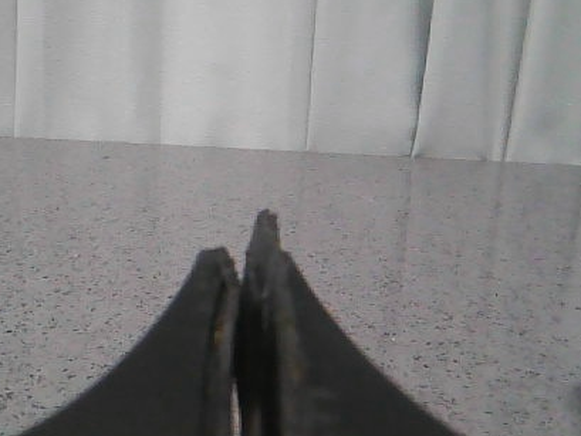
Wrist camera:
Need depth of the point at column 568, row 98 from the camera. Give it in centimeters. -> 76.3
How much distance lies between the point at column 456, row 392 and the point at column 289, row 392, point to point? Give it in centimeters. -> 28.0
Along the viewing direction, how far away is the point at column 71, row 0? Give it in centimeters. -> 68.5
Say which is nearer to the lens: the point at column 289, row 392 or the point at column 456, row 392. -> point at column 289, row 392
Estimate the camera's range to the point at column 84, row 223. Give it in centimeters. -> 51.6
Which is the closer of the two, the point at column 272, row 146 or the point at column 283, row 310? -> point at column 283, row 310
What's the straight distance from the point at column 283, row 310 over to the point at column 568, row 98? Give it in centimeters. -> 74.3
